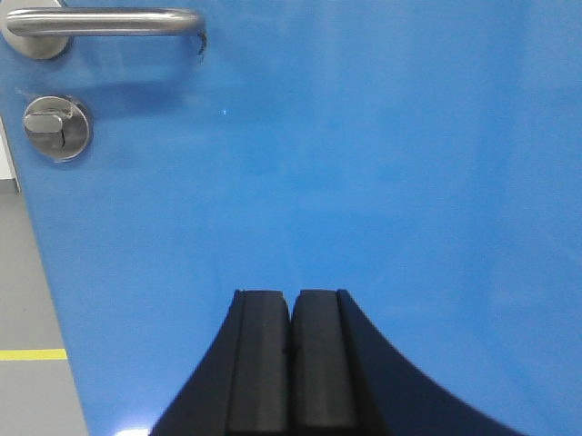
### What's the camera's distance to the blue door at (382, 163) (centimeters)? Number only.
43.4

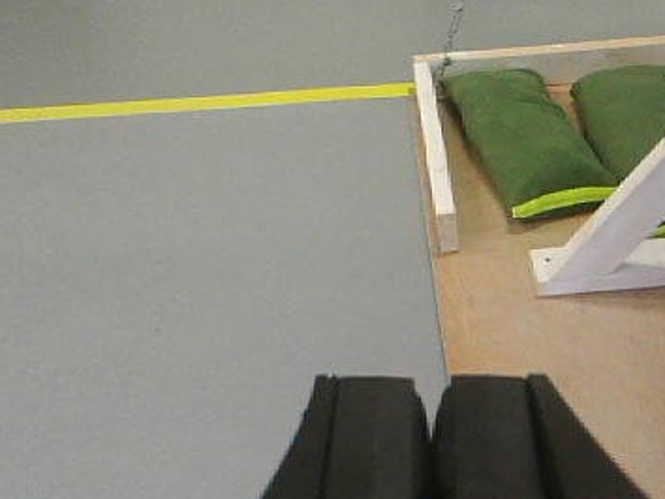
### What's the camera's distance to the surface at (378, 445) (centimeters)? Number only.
11.0

